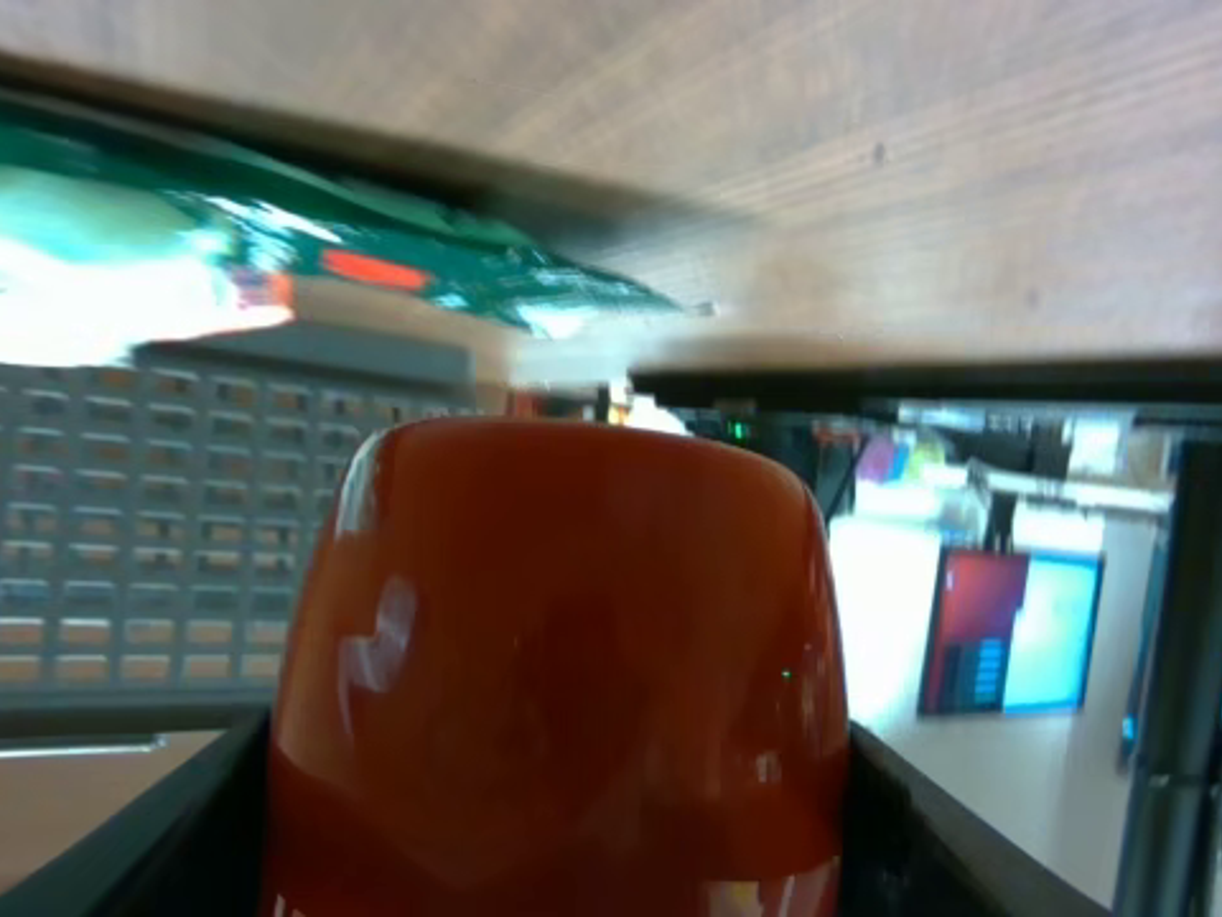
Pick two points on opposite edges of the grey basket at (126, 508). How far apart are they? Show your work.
Actual size ≈ 23.3 cm
Edges: (150, 368), (154, 742)
Apparent size = √((154 - 150)² + (742 - 368)²) = 374 px
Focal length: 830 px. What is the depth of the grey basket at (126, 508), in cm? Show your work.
Depth = focal length × actual size / apparent size = 830 × 23.3 / 374 = 51.7 cm
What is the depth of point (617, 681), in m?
0.07
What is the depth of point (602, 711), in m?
0.07
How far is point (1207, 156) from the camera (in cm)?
12.5
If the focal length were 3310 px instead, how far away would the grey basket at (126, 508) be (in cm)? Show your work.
Depth = focal length × actual size / apparent size = 3310 × 23.3 / 374 = 206.2 cm
